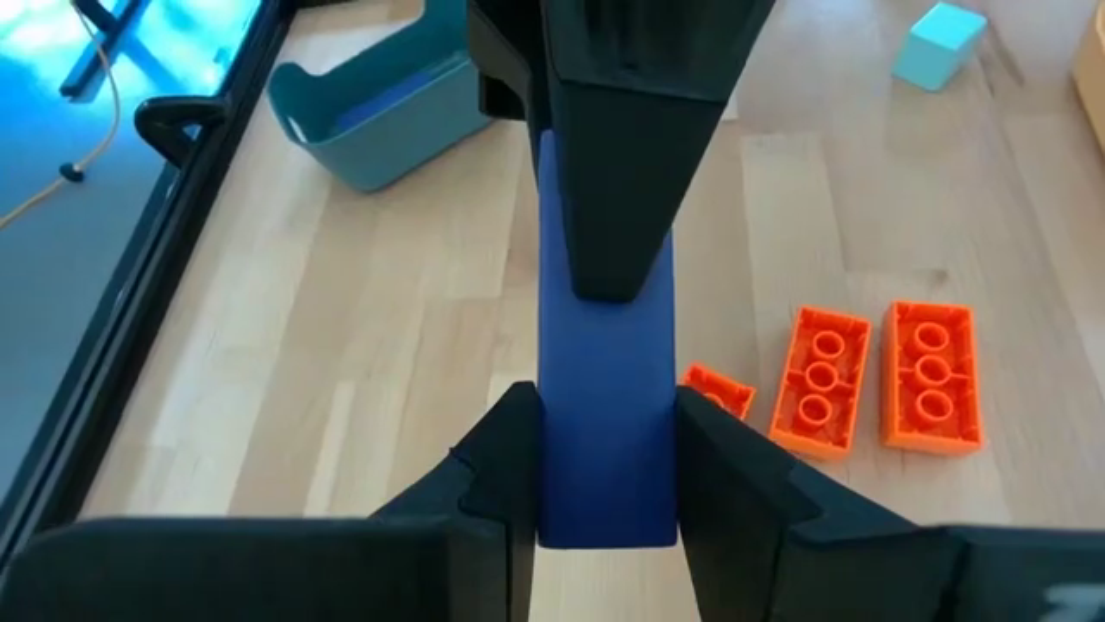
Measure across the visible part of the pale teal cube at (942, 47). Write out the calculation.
Real size ~ 3.4 cm
Edge pixels: (910, 31), (965, 59)
Size in pixels = sqrt((965 - 910)**2 + (59 - 31)**2) = 62 px
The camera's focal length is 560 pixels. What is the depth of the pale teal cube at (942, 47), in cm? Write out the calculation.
Distance = focal length * real size / size in pixels = 560 * 3.4 / 62 = 30.7 cm
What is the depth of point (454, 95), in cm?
35.4
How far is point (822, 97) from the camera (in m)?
0.346
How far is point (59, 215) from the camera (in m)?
1.848
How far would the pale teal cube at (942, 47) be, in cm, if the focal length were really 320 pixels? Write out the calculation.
Distance = focal length * real size / size in pixels = 320 * 3.4 / 62 = 17.5 cm
